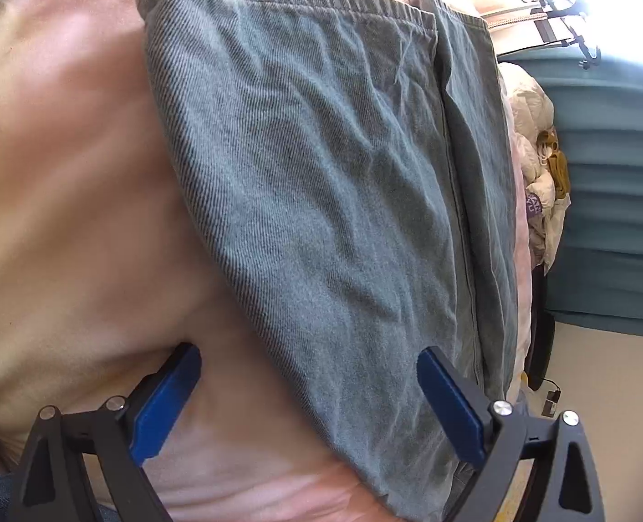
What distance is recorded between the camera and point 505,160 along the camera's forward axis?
0.347 meters

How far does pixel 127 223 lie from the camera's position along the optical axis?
0.075 m

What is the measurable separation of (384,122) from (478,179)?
5.49 inches

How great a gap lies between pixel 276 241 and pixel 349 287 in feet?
0.155

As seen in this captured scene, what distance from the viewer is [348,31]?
11.0cm

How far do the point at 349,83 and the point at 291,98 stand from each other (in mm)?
38

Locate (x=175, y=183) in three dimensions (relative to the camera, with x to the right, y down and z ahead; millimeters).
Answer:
(-51, -28, 86)

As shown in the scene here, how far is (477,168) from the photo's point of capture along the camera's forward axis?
21.2 cm

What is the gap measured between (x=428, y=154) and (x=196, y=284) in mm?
178

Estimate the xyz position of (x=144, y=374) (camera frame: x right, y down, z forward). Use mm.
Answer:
(-65, 42, 82)

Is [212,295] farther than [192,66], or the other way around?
[212,295]

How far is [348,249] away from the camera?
0.130 m

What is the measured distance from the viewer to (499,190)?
13.90 inches

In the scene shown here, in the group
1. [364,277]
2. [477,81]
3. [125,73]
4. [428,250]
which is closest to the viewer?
[125,73]

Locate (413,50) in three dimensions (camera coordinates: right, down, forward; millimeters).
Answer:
(70, -155, 154)

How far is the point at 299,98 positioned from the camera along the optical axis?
0.326 feet

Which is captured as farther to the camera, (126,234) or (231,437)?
(231,437)

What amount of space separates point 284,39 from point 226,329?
0.414 ft

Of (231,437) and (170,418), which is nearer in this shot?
(170,418)

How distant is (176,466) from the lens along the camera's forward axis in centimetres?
8.7

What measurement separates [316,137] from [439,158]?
0.440 ft

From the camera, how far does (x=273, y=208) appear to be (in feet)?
0.331

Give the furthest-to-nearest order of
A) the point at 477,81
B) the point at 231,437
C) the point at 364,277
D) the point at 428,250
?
the point at 477,81
the point at 428,250
the point at 364,277
the point at 231,437
